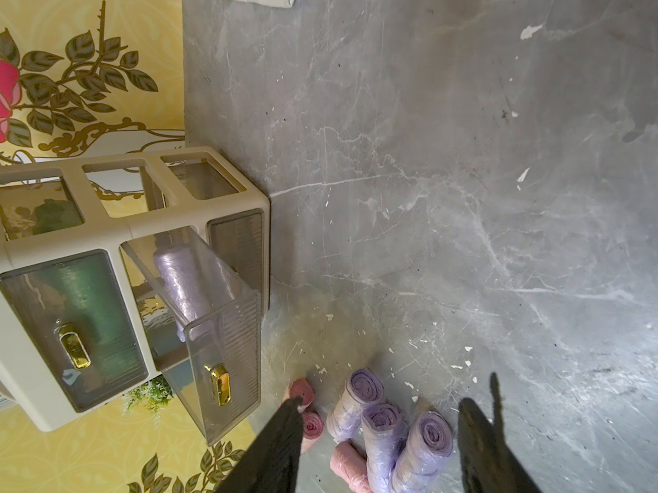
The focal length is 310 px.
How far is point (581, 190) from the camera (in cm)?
15.9
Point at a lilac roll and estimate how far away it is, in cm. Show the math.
Position in the image: (421, 462)
Edge pixels: (403, 450), (443, 467)
Apparent size = √((443 − 403)² + (467 − 450)²) = 43 px
Real size ≈ 3.6 cm
Distance from the camera = focal length × real size ÷ apparent size = 310 × 3.6 ÷ 43 = 26.0 cm
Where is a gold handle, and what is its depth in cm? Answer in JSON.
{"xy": [71, 344], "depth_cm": 28.3}
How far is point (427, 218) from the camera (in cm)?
22.9
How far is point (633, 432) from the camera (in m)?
0.17
